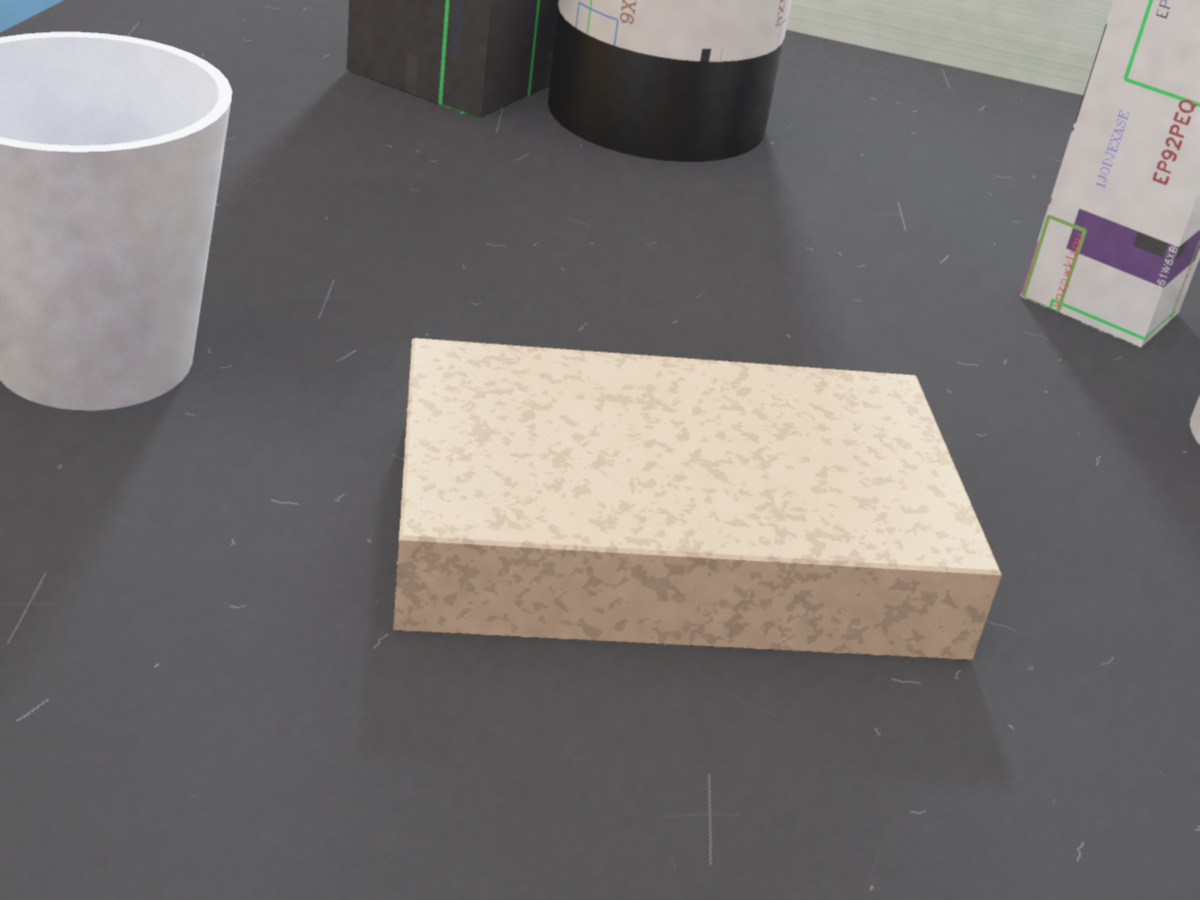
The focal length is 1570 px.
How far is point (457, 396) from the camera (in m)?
0.392
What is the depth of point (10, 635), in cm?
34.2
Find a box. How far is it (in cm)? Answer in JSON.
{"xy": [683, 505], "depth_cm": 36.6}
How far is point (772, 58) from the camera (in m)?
0.594
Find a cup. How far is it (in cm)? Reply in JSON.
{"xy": [104, 214], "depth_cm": 37.5}
